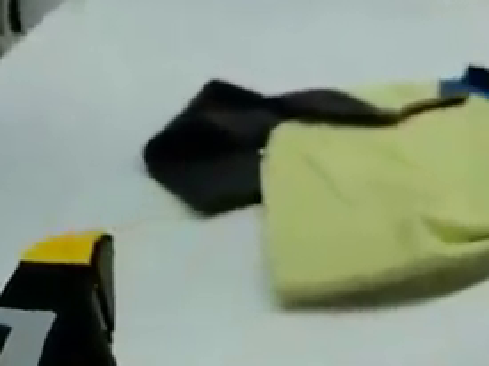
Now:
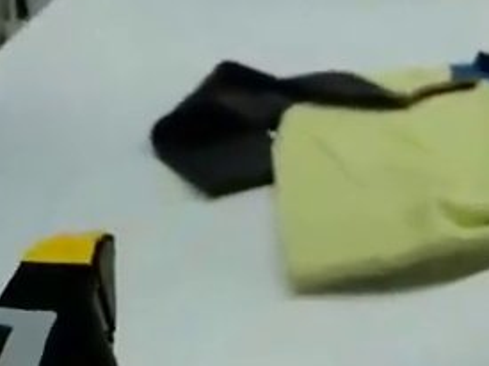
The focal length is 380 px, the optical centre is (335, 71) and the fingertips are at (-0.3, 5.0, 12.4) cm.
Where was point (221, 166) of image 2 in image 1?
[211, 184]
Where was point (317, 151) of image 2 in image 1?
[306, 169]
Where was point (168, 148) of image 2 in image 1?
[159, 166]
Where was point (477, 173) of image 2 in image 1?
[465, 188]
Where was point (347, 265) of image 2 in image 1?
[335, 282]
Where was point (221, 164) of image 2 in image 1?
[211, 182]
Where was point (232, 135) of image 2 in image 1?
[221, 154]
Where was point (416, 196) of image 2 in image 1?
[404, 212]
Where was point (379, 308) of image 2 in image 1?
[369, 322]
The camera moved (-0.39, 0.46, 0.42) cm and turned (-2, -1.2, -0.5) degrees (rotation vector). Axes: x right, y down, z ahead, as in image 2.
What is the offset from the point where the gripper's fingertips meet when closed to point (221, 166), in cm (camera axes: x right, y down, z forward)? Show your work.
In image 1: (211, 184)
Lens distortion: too large to triangulate
Depth by eye: about 31.1 cm
Right of the camera: about -9.8 cm
Down from the camera: about 8.3 cm
From the fingertips = (right, down, depth) - fingertips = (-9.8, 8.3, 31.1) - (-0.3, 5.0, 12.4) = (-9.5, 3.3, 18.7) cm
Would the fingertips close on that exact spot? no
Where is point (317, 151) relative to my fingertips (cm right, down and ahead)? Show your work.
In image 1: (306, 169)
Lens distortion: small
Without the rotation = (306, 169) rotated by (2, 1.2, 0.5) degrees = (313, 155)
Parallax in x = 313 - 317 = -4 px, too small to triangulate
Depth by eye: about 34.3 cm
Right of the camera: about -1.6 cm
Down from the camera: about 7.4 cm
From the fingertips = (right, down, depth) - fingertips = (-1.6, 7.4, 34.3) - (-0.3, 5.0, 12.4) = (-1.3, 2.4, 21.9) cm
Would the fingertips close on that exact spot? no
